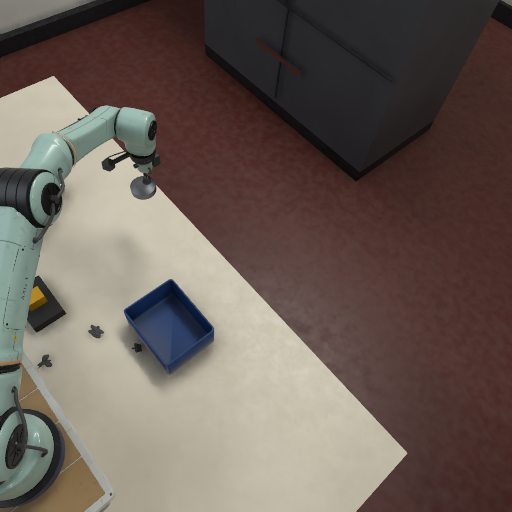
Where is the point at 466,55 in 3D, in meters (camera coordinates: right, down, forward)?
(1.111, -1.058, 2.406)

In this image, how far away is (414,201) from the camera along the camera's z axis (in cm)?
257.9

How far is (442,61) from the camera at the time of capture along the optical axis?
7.329 feet

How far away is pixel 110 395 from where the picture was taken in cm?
118.8

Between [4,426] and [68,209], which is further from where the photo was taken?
[68,209]

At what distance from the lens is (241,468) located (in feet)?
3.687

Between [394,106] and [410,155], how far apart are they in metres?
0.615

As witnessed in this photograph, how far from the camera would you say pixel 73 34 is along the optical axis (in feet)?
10.148

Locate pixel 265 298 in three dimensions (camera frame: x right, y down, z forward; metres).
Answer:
(0.046, 0.205, 2.196)

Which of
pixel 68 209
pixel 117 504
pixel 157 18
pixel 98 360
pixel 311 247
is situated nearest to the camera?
pixel 117 504

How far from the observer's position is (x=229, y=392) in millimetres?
1216

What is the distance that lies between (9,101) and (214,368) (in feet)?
4.183

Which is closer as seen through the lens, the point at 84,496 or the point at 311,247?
the point at 84,496

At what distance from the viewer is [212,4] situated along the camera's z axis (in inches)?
107.88

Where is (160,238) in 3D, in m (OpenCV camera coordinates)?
(-0.302, -0.055, 1.444)

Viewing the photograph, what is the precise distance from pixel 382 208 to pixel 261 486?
178.7cm

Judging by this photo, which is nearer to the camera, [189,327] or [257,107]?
[189,327]

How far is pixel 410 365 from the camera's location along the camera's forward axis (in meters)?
2.081

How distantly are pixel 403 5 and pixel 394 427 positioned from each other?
1.727 metres

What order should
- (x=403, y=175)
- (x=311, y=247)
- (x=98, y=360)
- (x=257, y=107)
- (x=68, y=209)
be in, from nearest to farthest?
(x=98, y=360)
(x=68, y=209)
(x=311, y=247)
(x=403, y=175)
(x=257, y=107)

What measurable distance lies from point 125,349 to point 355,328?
1226mm

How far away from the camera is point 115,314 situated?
4.273ft

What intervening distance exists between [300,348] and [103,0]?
2.990m
